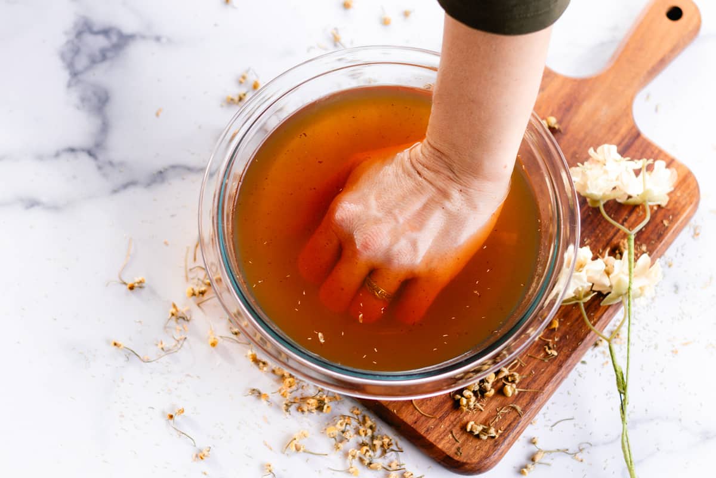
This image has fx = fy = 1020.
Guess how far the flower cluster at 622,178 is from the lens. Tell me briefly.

The flower cluster at 622,178 sits about 67.5 centimetres away.

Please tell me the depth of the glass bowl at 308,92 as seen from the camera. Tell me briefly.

70.4 centimetres from the camera.

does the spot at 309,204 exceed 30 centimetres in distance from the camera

Yes

